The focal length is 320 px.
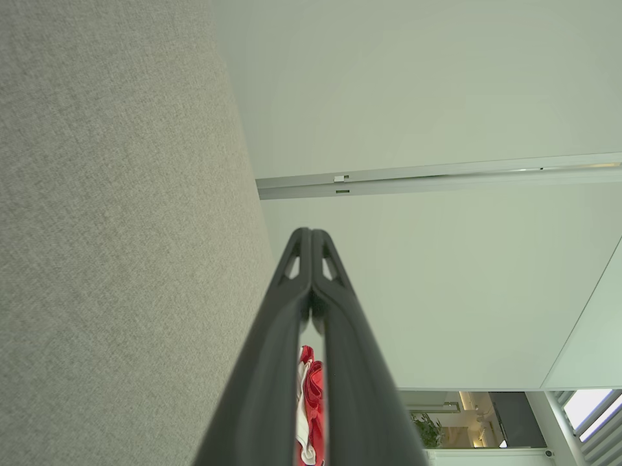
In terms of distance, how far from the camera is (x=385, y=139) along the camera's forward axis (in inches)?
22.92

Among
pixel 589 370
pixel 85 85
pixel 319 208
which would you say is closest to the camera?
pixel 85 85

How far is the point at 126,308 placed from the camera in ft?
0.557

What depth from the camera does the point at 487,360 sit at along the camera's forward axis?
0.959m

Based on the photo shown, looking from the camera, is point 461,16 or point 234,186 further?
point 461,16

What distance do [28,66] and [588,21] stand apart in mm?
681

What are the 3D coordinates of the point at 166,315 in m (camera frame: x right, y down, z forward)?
(-0.094, 0.054, 0.204)

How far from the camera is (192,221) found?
9.38 inches

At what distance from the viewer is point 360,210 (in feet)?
2.244

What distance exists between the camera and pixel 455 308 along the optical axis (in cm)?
83.8

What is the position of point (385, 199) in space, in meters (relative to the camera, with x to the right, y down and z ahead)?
(0.153, -0.069, 0.661)

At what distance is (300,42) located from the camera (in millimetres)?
500

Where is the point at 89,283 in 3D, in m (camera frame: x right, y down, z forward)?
(-0.106, 0.024, 0.147)

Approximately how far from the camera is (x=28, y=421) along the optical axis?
0.391 feet

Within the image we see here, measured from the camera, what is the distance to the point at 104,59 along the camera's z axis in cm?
15.5

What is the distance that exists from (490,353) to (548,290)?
278 mm

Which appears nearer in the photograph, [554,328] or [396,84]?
[396,84]

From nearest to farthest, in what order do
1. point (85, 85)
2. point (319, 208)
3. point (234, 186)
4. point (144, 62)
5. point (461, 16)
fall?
point (85, 85) < point (144, 62) < point (234, 186) < point (461, 16) < point (319, 208)

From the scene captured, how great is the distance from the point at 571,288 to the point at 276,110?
0.789 meters

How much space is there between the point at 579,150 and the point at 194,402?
2.330 ft

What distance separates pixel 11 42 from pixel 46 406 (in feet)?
0.484

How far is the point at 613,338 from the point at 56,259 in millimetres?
1209
